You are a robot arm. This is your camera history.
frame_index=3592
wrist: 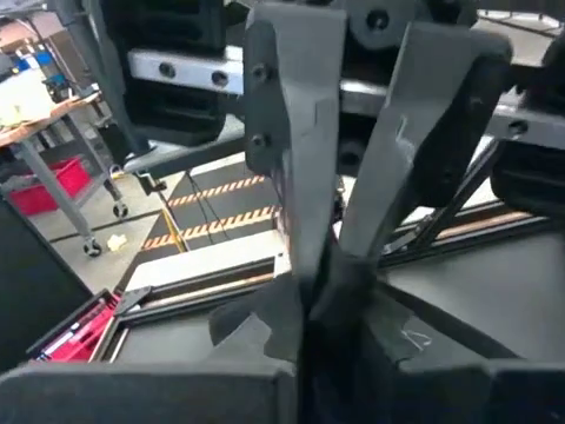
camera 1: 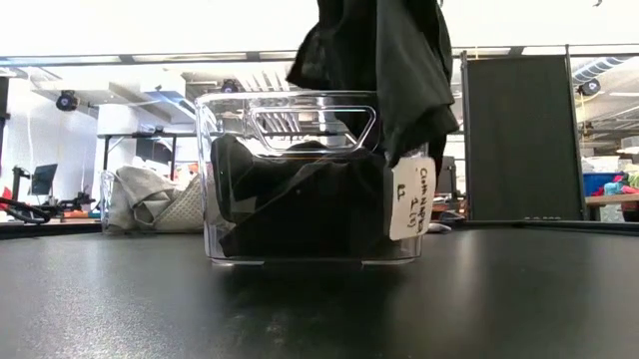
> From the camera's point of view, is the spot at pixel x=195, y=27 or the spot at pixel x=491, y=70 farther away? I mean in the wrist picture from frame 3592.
The spot at pixel x=195, y=27.
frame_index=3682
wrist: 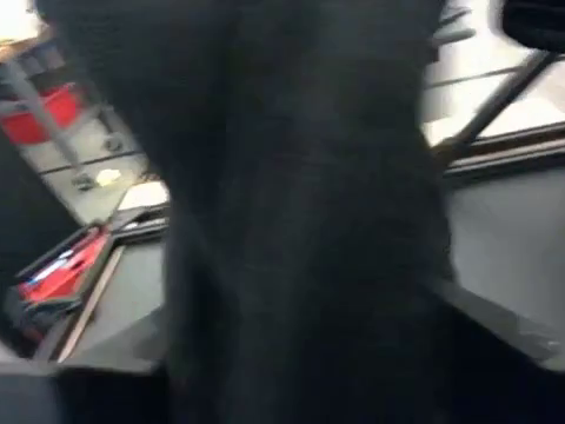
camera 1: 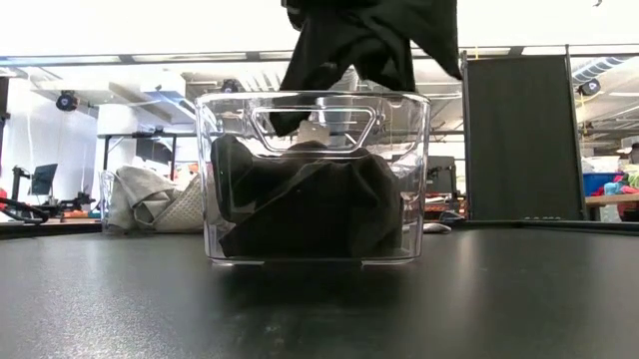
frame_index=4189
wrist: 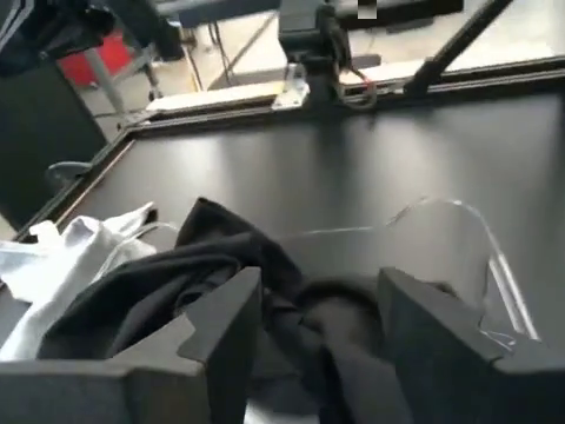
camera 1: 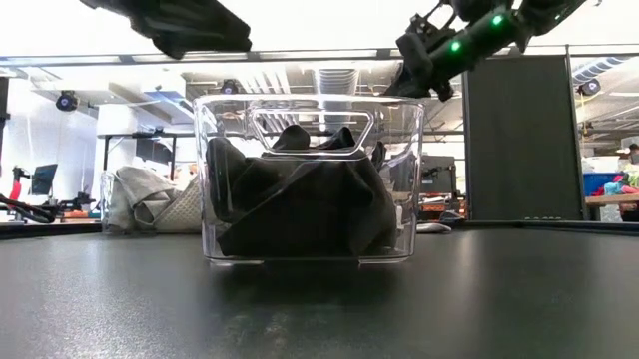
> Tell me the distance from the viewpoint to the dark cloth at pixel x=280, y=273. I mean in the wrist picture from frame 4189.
Estimated at 25.9 centimetres.
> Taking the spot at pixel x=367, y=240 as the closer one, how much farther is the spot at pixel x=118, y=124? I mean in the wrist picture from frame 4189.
272.6 centimetres.
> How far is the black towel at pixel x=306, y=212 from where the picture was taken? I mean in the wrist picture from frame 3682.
Approximately 6.5 centimetres.
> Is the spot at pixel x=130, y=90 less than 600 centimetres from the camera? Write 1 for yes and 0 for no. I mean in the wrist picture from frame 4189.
1
